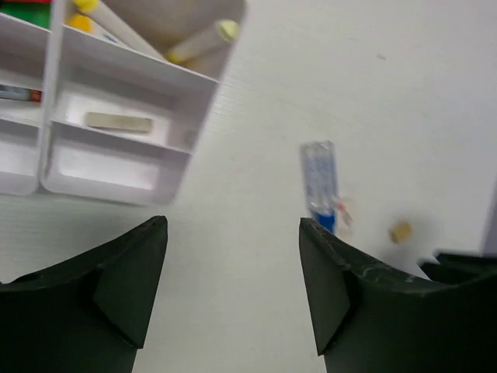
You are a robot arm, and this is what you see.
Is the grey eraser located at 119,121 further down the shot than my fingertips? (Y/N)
N.
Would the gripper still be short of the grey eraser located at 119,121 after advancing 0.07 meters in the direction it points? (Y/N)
Y.
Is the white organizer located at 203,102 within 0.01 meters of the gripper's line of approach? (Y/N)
N.
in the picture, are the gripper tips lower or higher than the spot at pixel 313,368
Higher.
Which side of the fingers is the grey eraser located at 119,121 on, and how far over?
Left 0.105 meters.
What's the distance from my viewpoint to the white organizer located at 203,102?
~0.224 meters.
